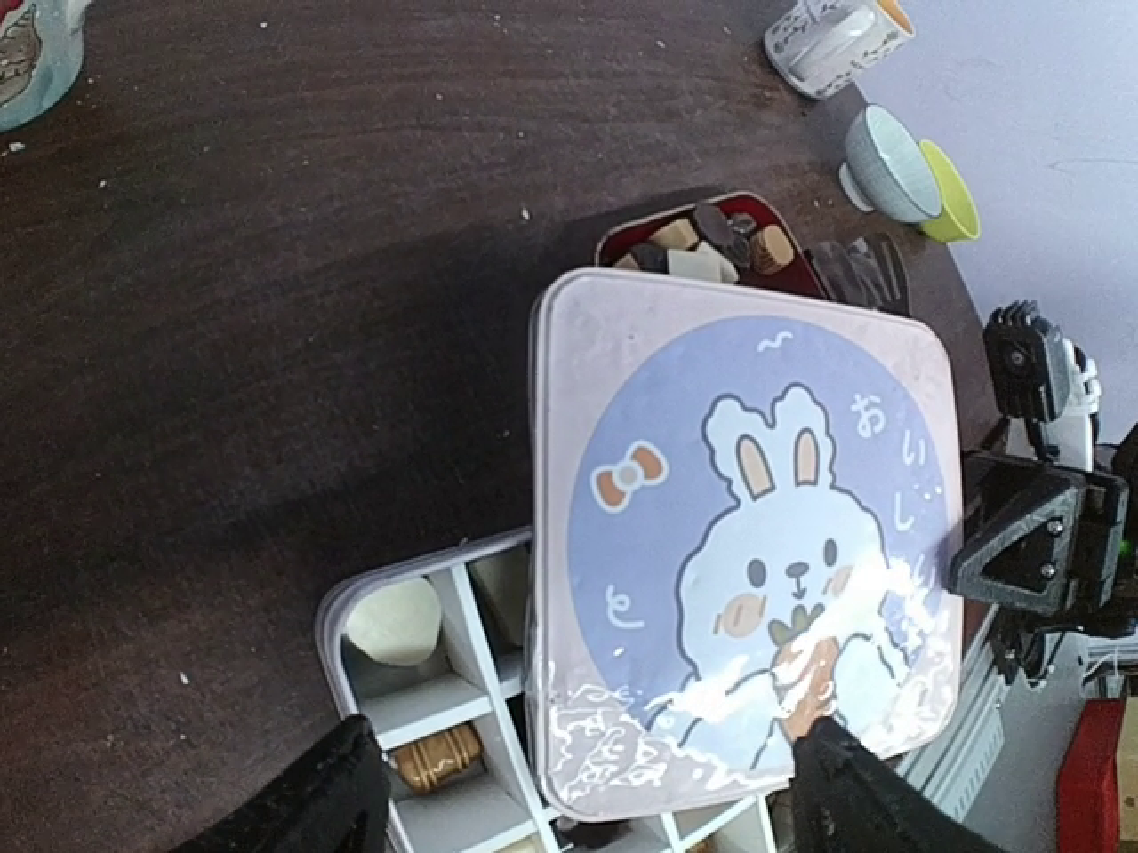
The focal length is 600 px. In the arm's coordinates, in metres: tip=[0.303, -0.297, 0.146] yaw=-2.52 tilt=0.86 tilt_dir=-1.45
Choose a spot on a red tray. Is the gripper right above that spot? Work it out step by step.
Red tray: pixel (795, 279)
Going straight down, the gripper lands at: (440, 692)
Gap right in the image ≈ 0.214 m
Gap up in the image ≈ 0.230 m
Image right, in the arm's axes = (cos(yaw), sin(yaw)) = (cos(-2.52), sin(-2.52)) = (-0.813, -0.582)
Image up, in the arm's axes = (-sin(yaw), cos(yaw)) = (0.582, -0.813)
Move = gap right × image right + gap up × image up = 0.214 × (-0.813, -0.582) + 0.230 × (0.582, -0.813) = (-0.040, -0.312) m
Goal = tip + move = (0.303, -0.297) + (-0.040, -0.312) = (0.263, -0.609) m
Length of the move = √((-0.040)² + (-0.312)²) = 0.315 m
Lined up (within 0.02 m)? 0.315 ≥ 0.02, so no
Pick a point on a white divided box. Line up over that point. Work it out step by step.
White divided box: pixel (488, 809)
Going straight down, the gripper lands at: (440, 692)
Gap right in the image ≈ 0.019 m
Gap up in the image ≈ -0.043 m
Image right, in the arm's axes = (cos(yaw), sin(yaw)) = (cos(-2.52), sin(-2.52)) = (-0.813, -0.582)
Image up, in the arm's axes = (-sin(yaw), cos(yaw)) = (0.582, -0.813)
Move = gap right × image right + gap up × image up = 0.019 × (-0.813, -0.582) + (-0.043) × (0.582, -0.813) = (-0.040, 0.024) m
Goal = tip + move = (0.303, -0.297) + (-0.040, 0.024) = (0.263, -0.273) m
Length of the move = √((-0.040)² + 0.024²) = 0.047 m
Already lined up (within 0.02 m)? 0.047 ≥ 0.02, so no
